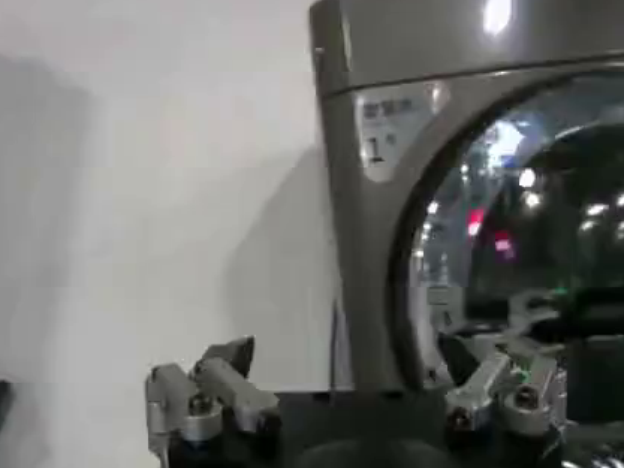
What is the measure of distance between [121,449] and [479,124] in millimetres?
1301

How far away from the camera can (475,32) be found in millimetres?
639

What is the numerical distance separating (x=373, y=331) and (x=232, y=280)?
33.84 inches

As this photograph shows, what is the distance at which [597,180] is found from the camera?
2.124ft

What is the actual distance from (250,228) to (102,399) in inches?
25.21

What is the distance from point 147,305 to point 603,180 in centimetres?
120.2

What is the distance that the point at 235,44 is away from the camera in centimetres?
150.1

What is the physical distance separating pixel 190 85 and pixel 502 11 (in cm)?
106.2

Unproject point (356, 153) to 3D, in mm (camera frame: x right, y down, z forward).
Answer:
(59, -106, 647)

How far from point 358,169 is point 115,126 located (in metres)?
1.087

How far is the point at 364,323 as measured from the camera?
0.636 m

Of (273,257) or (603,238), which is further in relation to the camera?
(273,257)

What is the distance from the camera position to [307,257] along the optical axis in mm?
1432

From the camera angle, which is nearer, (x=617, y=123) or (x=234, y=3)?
(x=617, y=123)

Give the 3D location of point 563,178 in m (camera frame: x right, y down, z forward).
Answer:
(0.334, -0.073, 0.642)

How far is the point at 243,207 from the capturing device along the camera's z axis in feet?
4.768

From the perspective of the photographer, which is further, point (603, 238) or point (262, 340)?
point (262, 340)

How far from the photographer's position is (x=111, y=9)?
152.5cm

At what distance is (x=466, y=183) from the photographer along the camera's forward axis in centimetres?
61.7

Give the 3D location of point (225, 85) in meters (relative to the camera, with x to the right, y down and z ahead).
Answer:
(-0.259, -0.444, 1.490)

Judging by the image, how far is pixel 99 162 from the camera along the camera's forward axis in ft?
4.859
